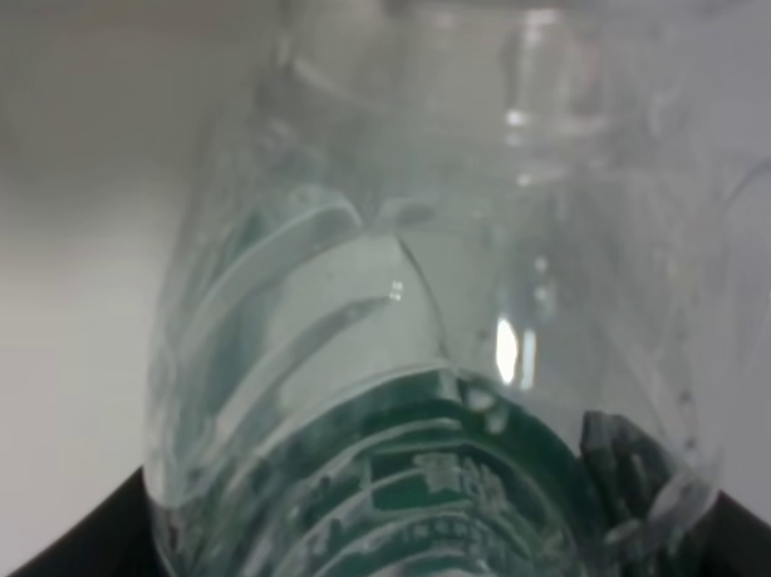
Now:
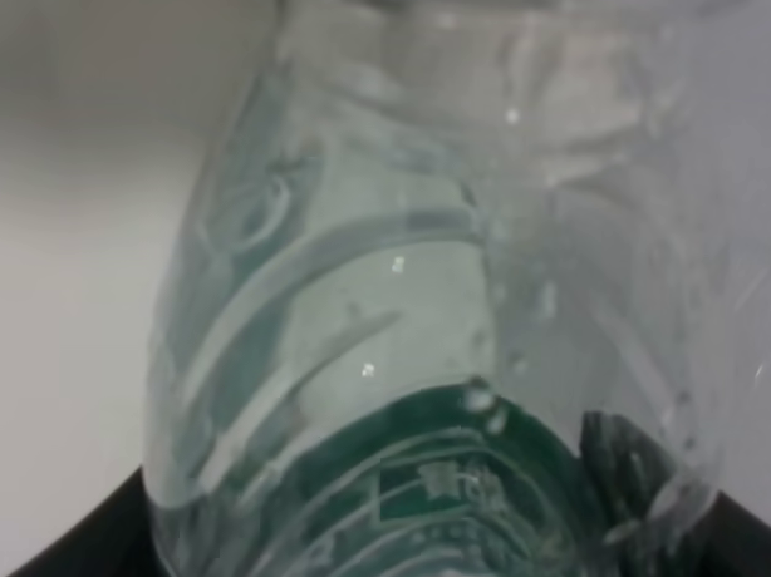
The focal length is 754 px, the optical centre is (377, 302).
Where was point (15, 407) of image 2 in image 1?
[56, 476]
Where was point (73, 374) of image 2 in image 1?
[106, 434]
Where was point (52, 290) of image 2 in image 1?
[64, 358]
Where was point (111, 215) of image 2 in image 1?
[105, 275]
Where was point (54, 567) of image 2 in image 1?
on the gripper
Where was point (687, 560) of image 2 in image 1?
on the gripper
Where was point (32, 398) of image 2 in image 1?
[70, 464]
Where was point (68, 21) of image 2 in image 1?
[16, 102]
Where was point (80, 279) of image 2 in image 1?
[90, 342]
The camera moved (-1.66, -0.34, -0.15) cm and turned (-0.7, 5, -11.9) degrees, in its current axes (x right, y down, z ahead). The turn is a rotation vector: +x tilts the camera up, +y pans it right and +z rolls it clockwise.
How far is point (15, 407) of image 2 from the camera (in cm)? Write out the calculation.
In image 1: (56, 476)
Lens distortion: small
Corrected for the turn = (56, 476) rotated by (0.7, -5, 11.9) degrees = (-54, 394)
Parallax in x = -54 - 15 = -69 px
Pixels from centre = -54 - 377 = -431 px
Depth = (focal length × move right - pixels from centre × move ahead) / parallax = (754 × (-1.66) - (-431) × (-0.15)) / (-69) = (-1251.64 - 64.65) / (-69) = -1316.29 / (-69) = 19.1 cm
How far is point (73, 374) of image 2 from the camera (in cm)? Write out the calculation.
In image 1: (106, 434)
Lens distortion: small
Corrected for the turn = (106, 434) rotated by (0.7, -5, 11.9) degrees = (8, 362)
Parallax in x = 8 - 73 = -65 px
Pixels from centre = 8 - 377 = -369 px
Depth = (focal length × move right - pixels from centre × move ahead) / parallax = (754 × (-1.66) - (-369) × (-0.15)) / (-65) = (-1251.64 - 55.35) / (-65) = -1306.99 / (-65) = 20.1 cm
